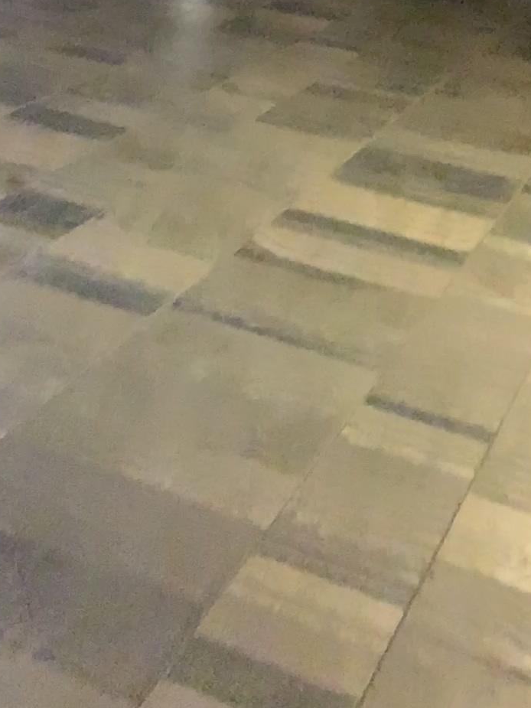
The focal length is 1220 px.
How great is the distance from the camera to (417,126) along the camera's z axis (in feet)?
15.5

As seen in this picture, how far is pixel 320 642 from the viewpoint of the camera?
216 centimetres

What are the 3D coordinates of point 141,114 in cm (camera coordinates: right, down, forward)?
(-47, -91, 458)

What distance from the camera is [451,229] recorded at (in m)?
3.86

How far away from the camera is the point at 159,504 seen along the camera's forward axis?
244 cm

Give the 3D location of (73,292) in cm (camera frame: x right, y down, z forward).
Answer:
(-51, -16, 322)

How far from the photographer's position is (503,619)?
2264 mm

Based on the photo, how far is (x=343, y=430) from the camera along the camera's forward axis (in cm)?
276

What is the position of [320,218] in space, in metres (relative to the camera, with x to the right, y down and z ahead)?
(0.17, -0.43, 3.85)

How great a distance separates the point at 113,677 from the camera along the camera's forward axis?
2048 millimetres

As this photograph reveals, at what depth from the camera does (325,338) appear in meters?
3.14

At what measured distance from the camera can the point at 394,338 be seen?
3184 mm
